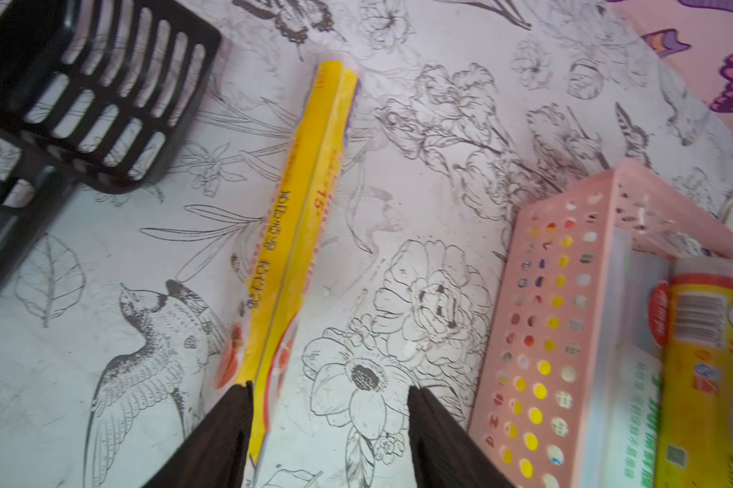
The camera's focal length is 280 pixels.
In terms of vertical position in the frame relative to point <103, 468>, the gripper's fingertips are further up.
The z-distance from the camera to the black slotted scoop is 0.182 m.
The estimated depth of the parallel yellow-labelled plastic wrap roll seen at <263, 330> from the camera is 0.154 m.
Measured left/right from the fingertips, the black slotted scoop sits 0.163 m left.
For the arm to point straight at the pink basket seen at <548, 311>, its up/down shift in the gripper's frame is 0.042 m down.
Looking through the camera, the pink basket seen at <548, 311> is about 0.198 m away.
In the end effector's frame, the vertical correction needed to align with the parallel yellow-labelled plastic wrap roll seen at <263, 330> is 0.021 m down.
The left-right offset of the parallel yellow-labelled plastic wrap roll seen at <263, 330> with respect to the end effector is 0.038 m left.
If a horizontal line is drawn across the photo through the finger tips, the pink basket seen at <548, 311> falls above it.
